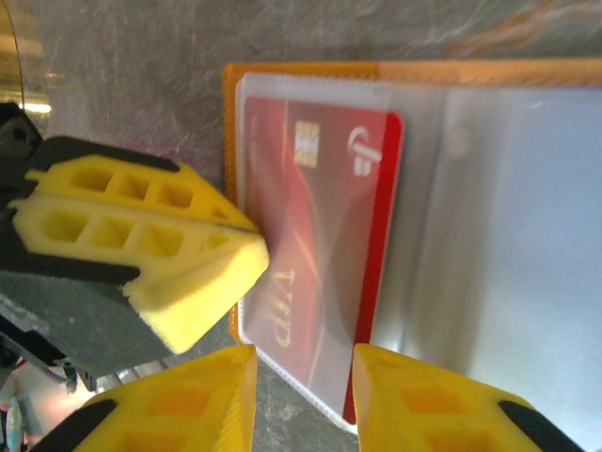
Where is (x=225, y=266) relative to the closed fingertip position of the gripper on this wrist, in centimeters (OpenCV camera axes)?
(-2.2, -2.3, 0.8)

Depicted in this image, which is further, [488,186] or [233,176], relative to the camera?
[233,176]

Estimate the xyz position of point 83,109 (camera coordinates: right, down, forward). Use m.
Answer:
(-0.147, -0.075, 0.242)

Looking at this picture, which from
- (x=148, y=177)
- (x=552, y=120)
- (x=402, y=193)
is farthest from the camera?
(x=148, y=177)

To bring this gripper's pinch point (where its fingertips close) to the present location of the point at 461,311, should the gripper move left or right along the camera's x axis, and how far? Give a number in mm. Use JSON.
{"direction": "right", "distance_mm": 34}

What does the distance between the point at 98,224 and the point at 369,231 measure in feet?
0.227

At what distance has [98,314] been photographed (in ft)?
0.299

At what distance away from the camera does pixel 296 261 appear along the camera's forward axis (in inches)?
4.25

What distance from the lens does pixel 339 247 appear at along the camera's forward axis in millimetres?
95

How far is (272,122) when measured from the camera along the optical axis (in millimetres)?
104

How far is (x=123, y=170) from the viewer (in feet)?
0.364

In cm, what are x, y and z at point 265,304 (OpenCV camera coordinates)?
(-1.3, 2.7, 12.4)

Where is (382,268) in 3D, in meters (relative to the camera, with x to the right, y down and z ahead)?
(0.019, 0.011, 0.090)

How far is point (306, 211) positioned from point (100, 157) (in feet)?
0.218

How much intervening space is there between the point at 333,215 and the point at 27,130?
120 millimetres

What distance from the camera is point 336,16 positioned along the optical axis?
0.327 ft

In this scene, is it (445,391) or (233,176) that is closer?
(445,391)

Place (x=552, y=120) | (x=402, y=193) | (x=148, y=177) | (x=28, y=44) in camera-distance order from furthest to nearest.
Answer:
1. (x=28, y=44)
2. (x=148, y=177)
3. (x=402, y=193)
4. (x=552, y=120)

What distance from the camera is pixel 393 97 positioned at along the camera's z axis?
84 millimetres

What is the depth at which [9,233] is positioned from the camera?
0.086m

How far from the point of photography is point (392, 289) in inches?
3.67

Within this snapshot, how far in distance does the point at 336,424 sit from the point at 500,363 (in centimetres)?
6.7

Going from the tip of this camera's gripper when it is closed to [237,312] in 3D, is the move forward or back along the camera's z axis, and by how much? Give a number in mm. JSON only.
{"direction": "forward", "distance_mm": 50}

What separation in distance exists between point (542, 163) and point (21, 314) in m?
0.120

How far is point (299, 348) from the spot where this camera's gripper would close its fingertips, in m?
0.022

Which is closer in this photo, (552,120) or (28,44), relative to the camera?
(552,120)
